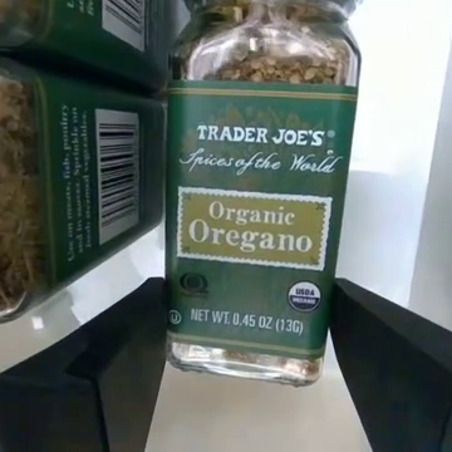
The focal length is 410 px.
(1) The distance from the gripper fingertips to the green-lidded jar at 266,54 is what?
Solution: My estimate: 2.4in.
